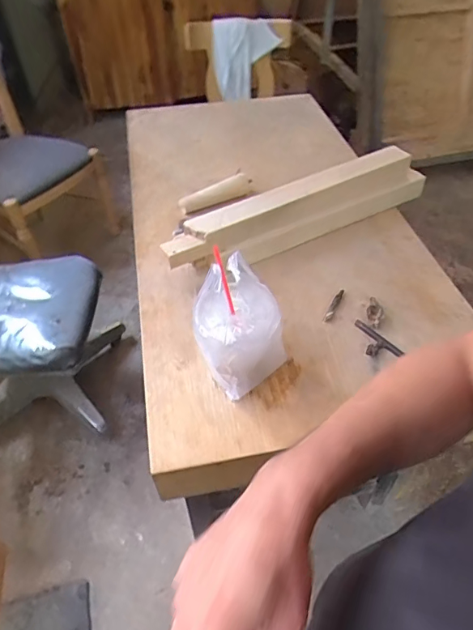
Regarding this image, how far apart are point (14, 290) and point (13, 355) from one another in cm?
26.7

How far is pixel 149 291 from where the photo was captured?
0.900 m

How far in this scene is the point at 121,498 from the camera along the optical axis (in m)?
1.422

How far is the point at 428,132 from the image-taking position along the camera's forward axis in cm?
225.6

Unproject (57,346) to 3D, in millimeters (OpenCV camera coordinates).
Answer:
(-505, 90, 1282)

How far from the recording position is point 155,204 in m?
1.168

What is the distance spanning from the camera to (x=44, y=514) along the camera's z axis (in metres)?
1.390

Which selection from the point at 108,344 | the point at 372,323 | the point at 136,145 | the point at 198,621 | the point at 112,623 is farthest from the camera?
the point at 108,344

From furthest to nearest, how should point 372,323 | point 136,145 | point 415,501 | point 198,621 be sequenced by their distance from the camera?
point 136,145 > point 372,323 > point 415,501 > point 198,621

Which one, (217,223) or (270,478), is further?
(217,223)

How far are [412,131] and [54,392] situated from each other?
2067 mm

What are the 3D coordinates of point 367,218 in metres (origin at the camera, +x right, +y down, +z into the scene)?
(0.288, -0.213, 0.997)

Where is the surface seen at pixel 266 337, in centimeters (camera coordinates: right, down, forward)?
(4.3, 3.2, 66.1)

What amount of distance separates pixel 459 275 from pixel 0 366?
5.876 ft

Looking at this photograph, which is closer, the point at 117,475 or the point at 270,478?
the point at 270,478

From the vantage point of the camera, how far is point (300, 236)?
0.953 meters

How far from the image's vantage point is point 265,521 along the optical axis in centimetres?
29.3

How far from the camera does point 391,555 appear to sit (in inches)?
11.97

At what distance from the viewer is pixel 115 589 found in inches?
48.16

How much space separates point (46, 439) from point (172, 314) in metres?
1.016

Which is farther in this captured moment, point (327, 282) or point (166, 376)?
point (327, 282)

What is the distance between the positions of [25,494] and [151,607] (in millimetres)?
547

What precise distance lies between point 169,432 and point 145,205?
67.6 cm
